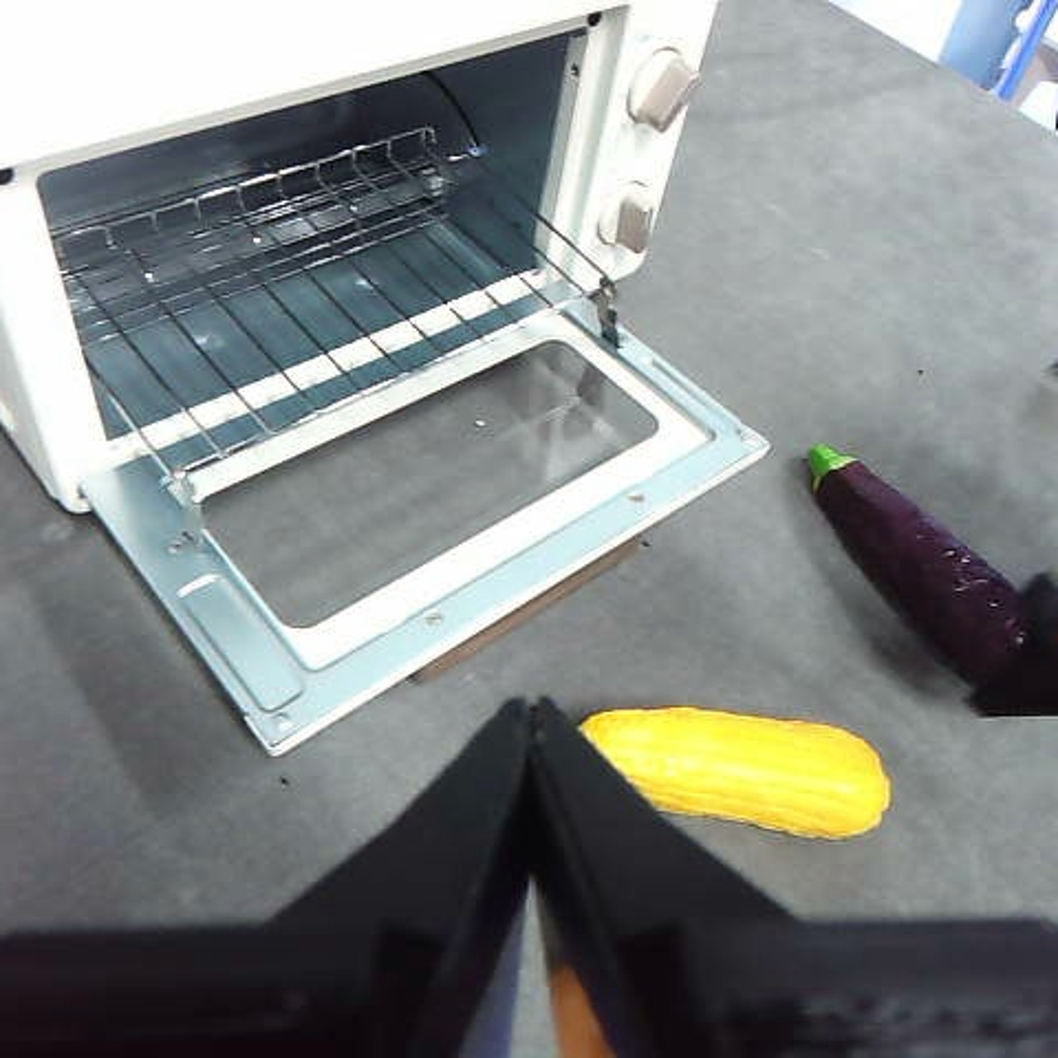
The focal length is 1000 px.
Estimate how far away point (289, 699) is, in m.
0.386
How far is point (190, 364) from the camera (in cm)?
52.7
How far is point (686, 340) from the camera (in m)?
0.630
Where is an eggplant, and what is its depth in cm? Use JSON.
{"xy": [959, 605], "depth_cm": 47.9}
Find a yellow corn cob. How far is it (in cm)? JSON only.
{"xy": [799, 776], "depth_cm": 40.6}
